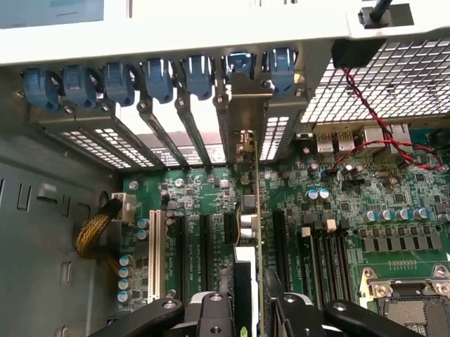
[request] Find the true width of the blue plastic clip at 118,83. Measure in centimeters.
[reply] 1.3 centimeters
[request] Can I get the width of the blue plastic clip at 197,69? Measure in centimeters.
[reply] 1.2 centimeters
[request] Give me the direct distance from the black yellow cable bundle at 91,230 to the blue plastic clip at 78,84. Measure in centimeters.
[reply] 8.9 centimeters
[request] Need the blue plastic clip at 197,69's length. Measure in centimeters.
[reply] 2.1 centimeters
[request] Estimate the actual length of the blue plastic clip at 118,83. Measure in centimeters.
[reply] 2.1 centimeters
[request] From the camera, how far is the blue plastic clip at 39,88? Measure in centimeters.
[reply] 13.5 centimeters
